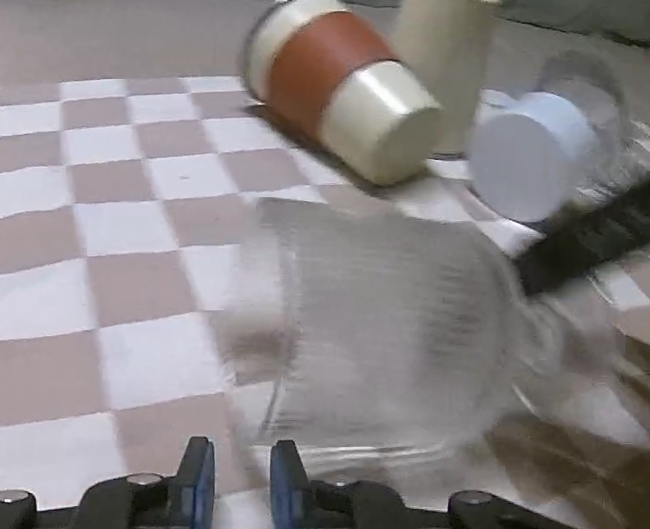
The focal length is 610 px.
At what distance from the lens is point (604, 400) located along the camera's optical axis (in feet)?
0.785

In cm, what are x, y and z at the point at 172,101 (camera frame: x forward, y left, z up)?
(35.9, 9.1, 10.1)

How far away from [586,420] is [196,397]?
153mm

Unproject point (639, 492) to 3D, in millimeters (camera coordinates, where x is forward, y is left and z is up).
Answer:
(204, -125, -84)

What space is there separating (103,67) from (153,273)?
409 millimetres

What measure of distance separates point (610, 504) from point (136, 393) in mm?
174

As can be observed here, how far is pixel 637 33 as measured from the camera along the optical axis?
1254 millimetres

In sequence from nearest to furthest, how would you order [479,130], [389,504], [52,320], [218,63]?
[389,504]
[52,320]
[479,130]
[218,63]

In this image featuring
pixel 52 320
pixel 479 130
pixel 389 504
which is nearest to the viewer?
pixel 389 504

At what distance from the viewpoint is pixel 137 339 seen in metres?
0.207

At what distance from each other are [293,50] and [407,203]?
4.02 inches

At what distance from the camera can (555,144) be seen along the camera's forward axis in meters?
0.301

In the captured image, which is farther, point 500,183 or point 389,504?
point 500,183

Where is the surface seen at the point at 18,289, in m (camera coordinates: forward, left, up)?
(0.212, 0.115, -0.008)

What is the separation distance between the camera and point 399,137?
1.002 feet

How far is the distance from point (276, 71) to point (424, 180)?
10.2 centimetres

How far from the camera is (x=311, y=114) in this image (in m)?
0.322

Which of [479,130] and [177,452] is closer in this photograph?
[177,452]

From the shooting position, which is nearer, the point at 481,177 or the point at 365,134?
the point at 365,134

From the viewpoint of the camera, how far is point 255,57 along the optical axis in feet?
1.093

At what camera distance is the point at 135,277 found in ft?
0.760

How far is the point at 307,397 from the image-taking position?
0.513ft

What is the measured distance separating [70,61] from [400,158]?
16.03 inches
